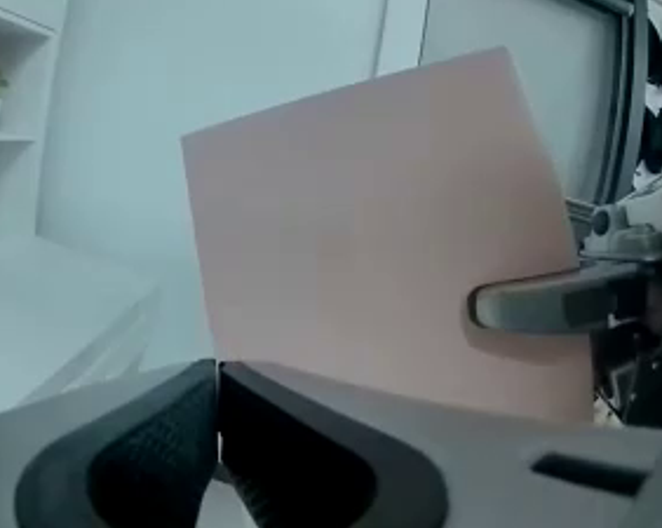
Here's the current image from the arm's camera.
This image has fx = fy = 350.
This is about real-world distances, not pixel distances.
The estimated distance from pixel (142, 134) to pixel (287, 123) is 72 cm.
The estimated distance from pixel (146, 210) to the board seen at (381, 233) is 78 cm.
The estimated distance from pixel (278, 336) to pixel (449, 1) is 126 cm.
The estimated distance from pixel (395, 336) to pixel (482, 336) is 5 cm.
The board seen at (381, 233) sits 22 cm from the camera.
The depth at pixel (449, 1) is 101 cm.
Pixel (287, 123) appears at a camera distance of 23 cm.
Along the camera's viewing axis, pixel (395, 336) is 23 cm out.
